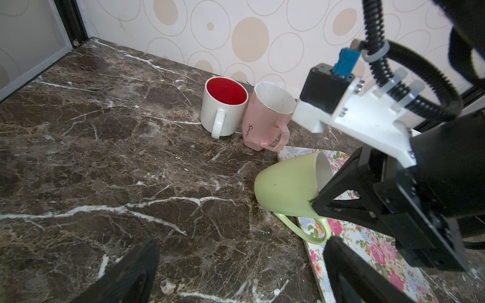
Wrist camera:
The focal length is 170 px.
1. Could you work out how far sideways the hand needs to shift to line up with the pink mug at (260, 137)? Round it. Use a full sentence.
The left/right displacement of the pink mug at (260, 137) relative to the tool tip is 4cm to the right.
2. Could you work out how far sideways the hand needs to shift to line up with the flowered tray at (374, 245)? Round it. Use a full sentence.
The left/right displacement of the flowered tray at (374, 245) relative to the tool tip is 25cm to the right.
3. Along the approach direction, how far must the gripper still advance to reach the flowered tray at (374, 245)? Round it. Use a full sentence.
In the gripper's forward direction, the gap from the tips to the flowered tray at (374, 245) measures 14cm.
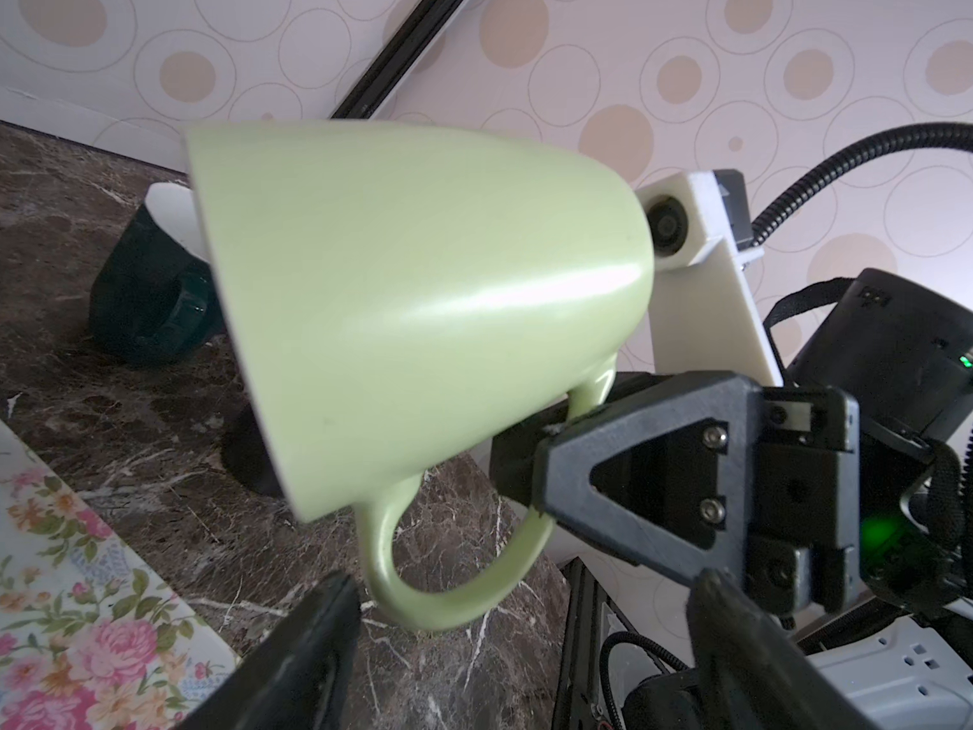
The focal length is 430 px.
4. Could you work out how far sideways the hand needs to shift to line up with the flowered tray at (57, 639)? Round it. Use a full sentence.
The left/right displacement of the flowered tray at (57, 639) relative to the tool tip is 22cm to the left.
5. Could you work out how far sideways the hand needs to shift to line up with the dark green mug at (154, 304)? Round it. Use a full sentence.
The left/right displacement of the dark green mug at (154, 304) relative to the tool tip is 25cm to the left.
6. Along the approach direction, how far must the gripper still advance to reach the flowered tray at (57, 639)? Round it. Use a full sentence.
In the gripper's forward direction, the gap from the tips to the flowered tray at (57, 639) measures 6cm.
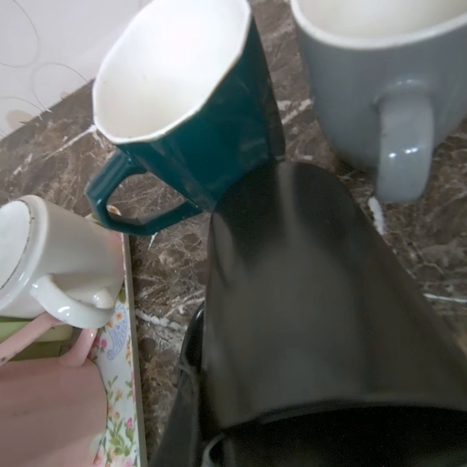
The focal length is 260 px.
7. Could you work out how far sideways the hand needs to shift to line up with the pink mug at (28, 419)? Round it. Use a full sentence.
The left/right displacement of the pink mug at (28, 419) relative to the tool tip is 11cm to the left.
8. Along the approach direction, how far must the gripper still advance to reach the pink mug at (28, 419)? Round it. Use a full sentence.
In the gripper's forward direction, the gap from the tips to the pink mug at (28, 419) measures 3cm.
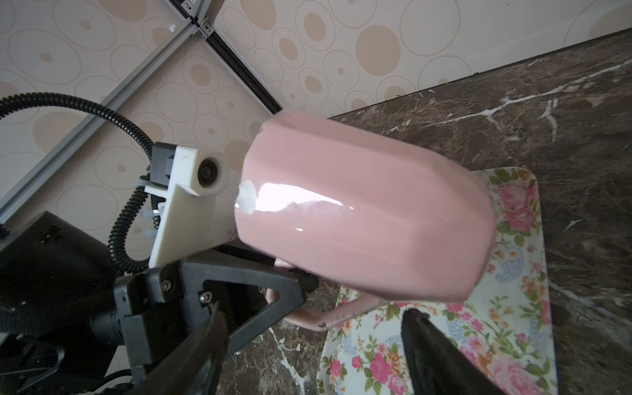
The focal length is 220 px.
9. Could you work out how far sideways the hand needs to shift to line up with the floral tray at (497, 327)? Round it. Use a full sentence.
The left/right displacement of the floral tray at (497, 327) relative to the tool tip is 17cm to the right.
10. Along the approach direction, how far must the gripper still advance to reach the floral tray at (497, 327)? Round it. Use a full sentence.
In the gripper's forward direction, the gap from the tips to the floral tray at (497, 327) measures 7cm.
